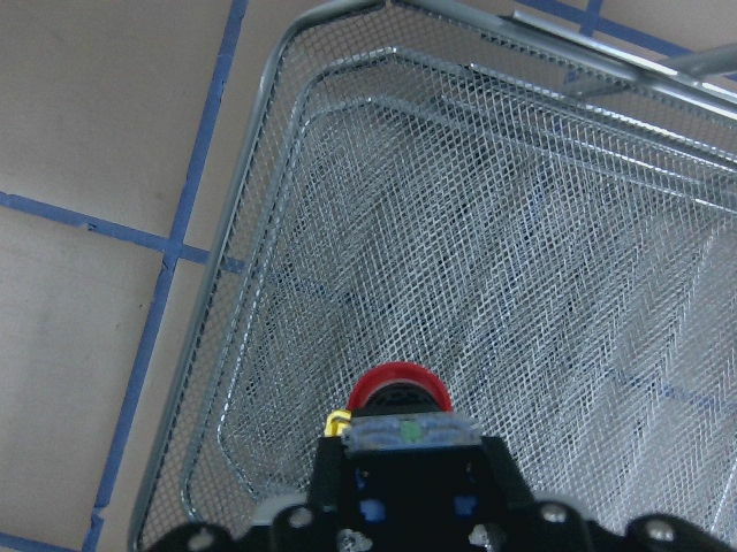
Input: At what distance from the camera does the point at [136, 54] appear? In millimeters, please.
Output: 349 mm
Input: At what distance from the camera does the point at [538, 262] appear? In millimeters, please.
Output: 351 mm
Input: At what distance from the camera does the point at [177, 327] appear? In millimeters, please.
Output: 371 mm
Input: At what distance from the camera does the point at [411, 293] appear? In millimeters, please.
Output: 356 mm
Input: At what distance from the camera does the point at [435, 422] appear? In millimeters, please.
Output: 151 mm
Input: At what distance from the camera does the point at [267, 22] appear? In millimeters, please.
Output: 352 mm
